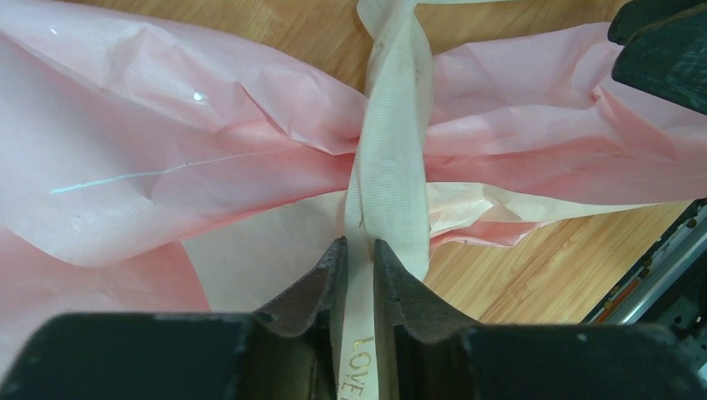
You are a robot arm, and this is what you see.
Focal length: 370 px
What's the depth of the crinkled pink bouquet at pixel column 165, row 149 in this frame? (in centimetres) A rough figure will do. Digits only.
14

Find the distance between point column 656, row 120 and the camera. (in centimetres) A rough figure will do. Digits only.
16

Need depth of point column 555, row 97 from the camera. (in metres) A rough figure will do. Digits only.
0.18

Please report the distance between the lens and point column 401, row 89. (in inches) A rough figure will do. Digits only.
6

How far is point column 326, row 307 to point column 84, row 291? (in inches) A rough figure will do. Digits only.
5

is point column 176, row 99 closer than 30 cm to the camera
Yes

